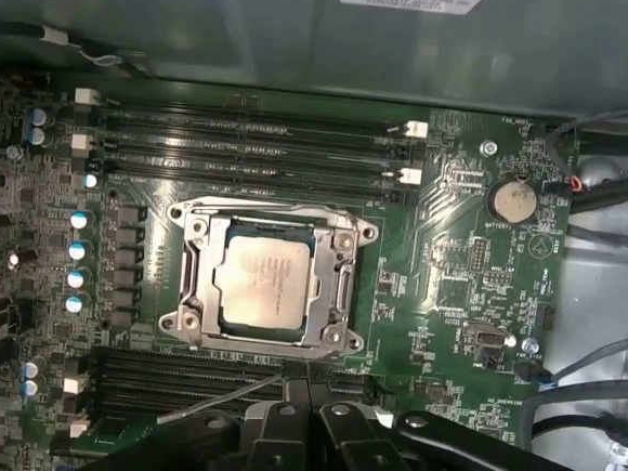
I need the width of the coin battery. Roughly is fine.
=> The estimated width of the coin battery is 2 centimeters.
How far is the coin battery at pixel (511,200) from the cpu at pixel (265,282)? Roughly is fine.
=> The estimated distance from the cpu to the coin battery is 12 centimeters.
Depth of the green motherboard from the viewer? Roughly is fine.
=> The photo places the green motherboard at a depth of 21 centimeters.
